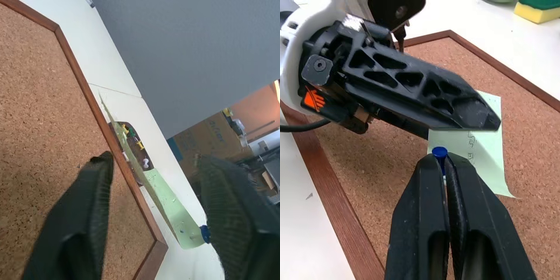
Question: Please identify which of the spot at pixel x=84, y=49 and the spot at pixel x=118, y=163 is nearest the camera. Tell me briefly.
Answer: The spot at pixel x=118, y=163 is closer to the camera.

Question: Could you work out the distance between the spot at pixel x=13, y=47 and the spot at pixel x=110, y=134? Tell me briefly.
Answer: 12.6 centimetres

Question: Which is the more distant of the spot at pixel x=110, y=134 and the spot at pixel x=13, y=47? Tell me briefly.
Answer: The spot at pixel x=110, y=134 is further away.

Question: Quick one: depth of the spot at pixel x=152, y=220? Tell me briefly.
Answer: Depth: 24.9 centimetres.

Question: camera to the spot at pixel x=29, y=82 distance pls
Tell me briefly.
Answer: Approximately 18.2 centimetres.

